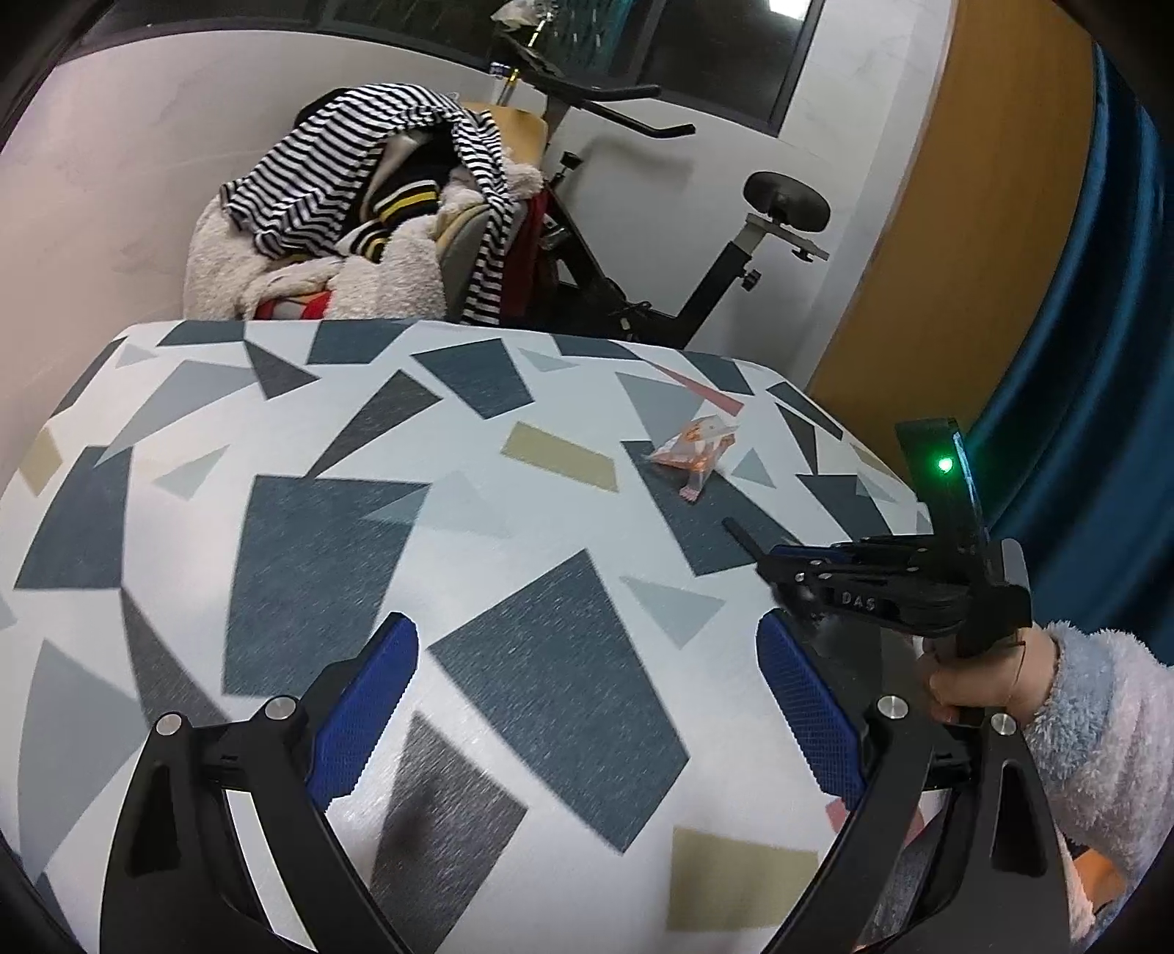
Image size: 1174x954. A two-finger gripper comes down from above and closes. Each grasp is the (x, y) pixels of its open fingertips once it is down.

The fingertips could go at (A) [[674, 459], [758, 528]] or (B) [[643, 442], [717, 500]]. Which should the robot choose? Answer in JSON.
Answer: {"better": "B", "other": "finger_hits_object"}

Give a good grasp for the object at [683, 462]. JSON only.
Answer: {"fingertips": [[651, 440], [725, 479]]}

